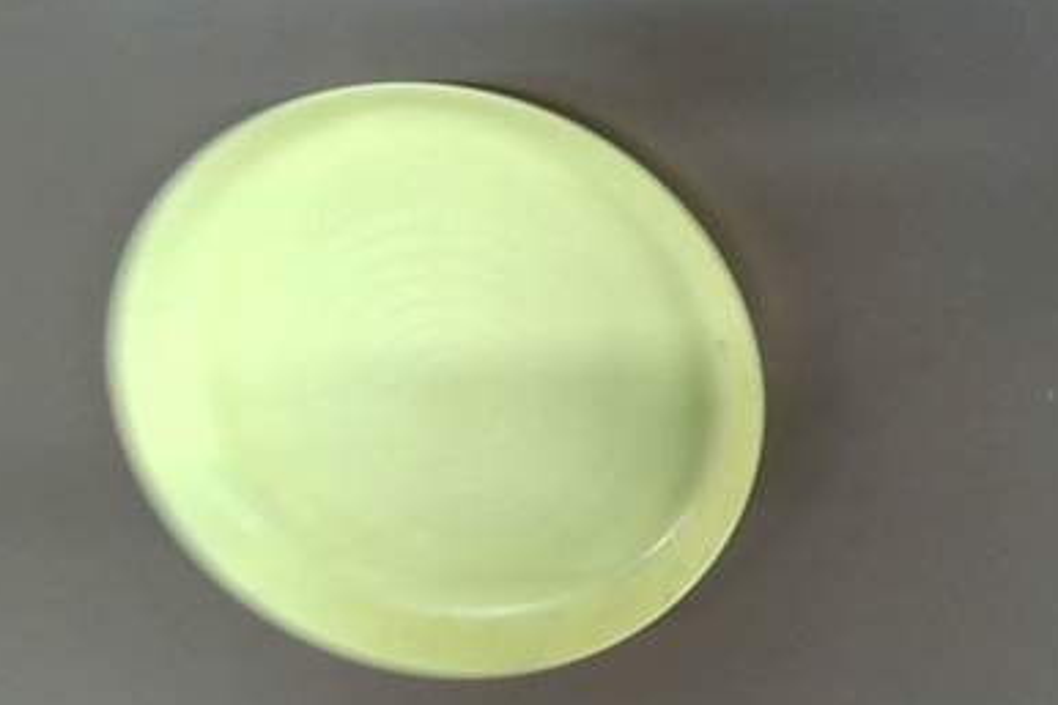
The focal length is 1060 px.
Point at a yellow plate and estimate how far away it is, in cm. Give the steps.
Location: (431, 349)
Edges: (111, 381), (760, 381)
Size in pixels = 760 - 111 = 649 px
True size ≈ 19.3 cm
Depth = focal length × true size / size in pixels = 1060 × 19.3 / 649 = 31.5 cm
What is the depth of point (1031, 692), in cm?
36.5
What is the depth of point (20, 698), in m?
0.386
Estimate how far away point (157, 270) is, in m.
0.301
